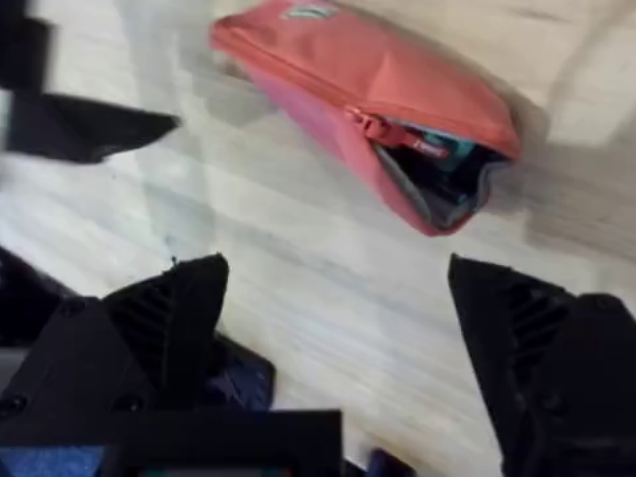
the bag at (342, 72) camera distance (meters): 0.290
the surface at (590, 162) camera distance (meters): 0.307
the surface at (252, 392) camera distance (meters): 0.554
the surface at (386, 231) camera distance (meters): 0.405
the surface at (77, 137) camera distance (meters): 0.313
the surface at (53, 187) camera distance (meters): 0.662
